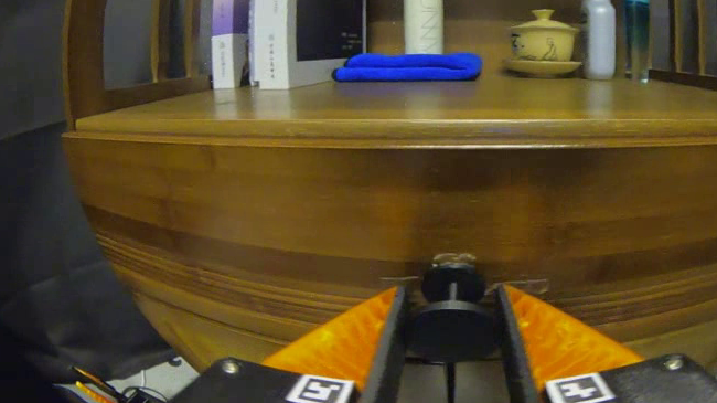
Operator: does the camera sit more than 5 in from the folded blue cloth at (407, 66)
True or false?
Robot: true
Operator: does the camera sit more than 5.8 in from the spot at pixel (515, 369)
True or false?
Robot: false
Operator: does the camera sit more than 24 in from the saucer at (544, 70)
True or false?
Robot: false
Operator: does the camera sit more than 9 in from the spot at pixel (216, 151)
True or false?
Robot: false
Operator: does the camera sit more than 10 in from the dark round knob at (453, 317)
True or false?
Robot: false
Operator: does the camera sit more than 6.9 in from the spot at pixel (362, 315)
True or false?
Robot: false
